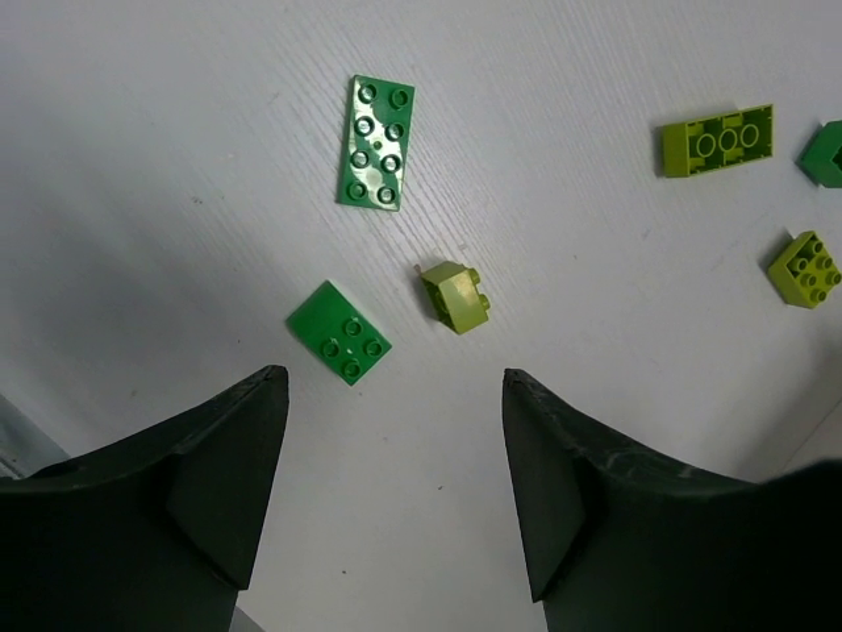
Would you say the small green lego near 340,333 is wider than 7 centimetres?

No.

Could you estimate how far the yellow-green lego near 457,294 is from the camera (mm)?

Around 271 millimetres.

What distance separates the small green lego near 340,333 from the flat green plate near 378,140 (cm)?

Looks like 10 centimetres.

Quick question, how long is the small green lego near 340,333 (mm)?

My estimate is 50 millimetres.

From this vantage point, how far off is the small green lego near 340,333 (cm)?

It's about 27 centimetres away.

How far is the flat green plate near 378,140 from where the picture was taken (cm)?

Its depth is about 26 centimetres.

